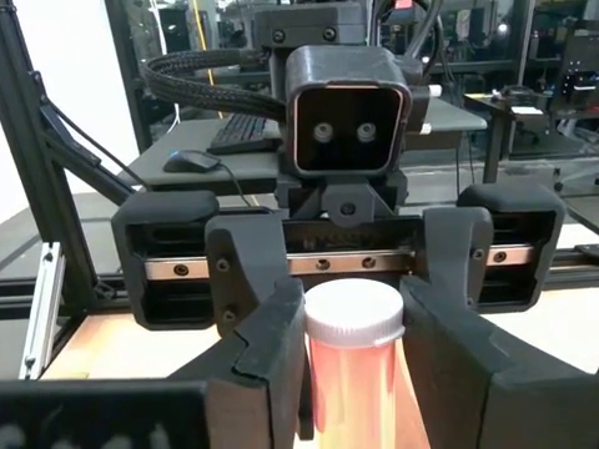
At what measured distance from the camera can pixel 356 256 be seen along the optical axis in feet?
0.506

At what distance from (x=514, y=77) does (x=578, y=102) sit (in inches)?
59.49

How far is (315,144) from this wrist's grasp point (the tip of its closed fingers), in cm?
6.6

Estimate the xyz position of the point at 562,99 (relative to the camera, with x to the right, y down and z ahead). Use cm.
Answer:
(127.0, -60.6, 188.3)

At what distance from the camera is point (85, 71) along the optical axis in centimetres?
298.3

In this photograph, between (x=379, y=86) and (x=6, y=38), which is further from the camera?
(x=6, y=38)

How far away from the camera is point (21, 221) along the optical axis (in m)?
2.993

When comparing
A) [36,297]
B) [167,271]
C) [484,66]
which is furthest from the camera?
[484,66]

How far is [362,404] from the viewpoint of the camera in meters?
0.096

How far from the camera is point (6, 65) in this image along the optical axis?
40.3cm

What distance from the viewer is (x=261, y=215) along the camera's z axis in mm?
150

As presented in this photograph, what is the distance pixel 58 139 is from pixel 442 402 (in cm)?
47.4

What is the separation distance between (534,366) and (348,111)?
10.7 centimetres

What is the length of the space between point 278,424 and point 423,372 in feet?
0.107

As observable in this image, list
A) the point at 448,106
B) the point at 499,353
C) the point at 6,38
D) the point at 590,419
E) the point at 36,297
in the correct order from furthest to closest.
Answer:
the point at 448,106 → the point at 36,297 → the point at 6,38 → the point at 499,353 → the point at 590,419

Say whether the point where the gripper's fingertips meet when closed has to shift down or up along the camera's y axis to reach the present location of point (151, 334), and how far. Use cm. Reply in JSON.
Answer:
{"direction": "down", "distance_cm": 11.2}

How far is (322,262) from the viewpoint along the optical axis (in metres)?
0.157

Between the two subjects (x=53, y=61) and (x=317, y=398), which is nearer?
(x=317, y=398)

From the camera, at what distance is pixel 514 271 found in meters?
0.167

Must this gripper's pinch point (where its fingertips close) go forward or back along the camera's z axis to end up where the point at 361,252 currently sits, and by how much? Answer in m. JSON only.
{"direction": "forward", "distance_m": 0.047}

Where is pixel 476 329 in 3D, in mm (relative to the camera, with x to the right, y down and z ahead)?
(32, 19, 72)

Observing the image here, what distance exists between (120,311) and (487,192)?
0.488 metres

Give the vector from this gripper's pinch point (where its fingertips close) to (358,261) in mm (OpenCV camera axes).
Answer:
(7, -4, 46)

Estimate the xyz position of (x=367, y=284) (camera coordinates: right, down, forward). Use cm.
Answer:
(1.8, 1.6, 10.6)

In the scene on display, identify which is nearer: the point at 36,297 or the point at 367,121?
the point at 367,121

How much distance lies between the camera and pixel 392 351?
96 mm

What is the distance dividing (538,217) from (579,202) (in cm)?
307.6
